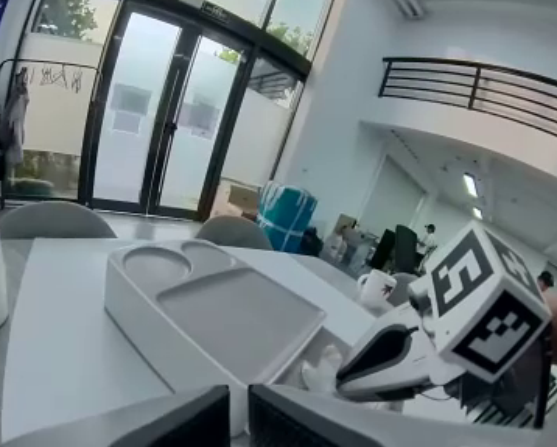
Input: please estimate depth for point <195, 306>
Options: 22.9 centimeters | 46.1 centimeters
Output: 22.9 centimeters
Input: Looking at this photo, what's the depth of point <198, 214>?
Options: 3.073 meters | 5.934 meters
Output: 3.073 meters
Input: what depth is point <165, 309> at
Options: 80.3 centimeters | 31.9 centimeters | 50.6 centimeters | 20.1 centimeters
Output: 20.1 centimeters
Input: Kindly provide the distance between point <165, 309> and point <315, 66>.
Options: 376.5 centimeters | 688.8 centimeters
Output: 376.5 centimeters
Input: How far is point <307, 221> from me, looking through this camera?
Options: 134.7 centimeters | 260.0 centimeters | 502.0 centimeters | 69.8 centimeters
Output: 260.0 centimeters
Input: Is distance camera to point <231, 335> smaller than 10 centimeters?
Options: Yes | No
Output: No
